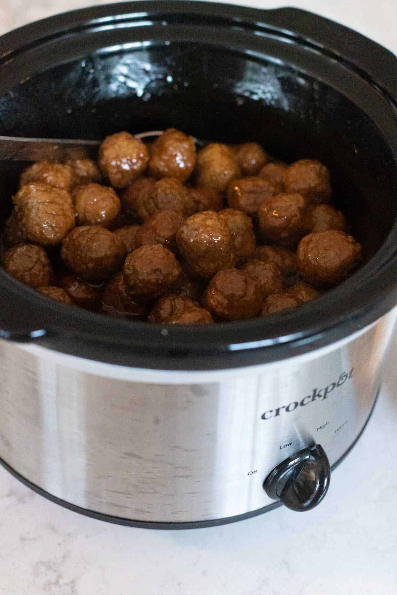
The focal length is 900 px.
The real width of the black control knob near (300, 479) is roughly 34mm.
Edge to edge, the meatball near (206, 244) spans 28mm.
